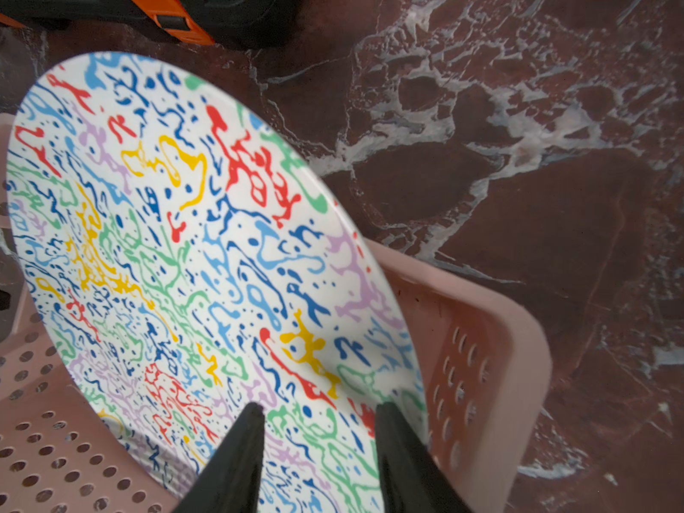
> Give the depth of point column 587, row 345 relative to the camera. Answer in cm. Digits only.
15.7
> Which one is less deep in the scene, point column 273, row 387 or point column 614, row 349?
point column 273, row 387
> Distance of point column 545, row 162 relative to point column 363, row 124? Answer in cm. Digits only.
10.3
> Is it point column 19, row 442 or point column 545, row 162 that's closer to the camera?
point column 545, row 162
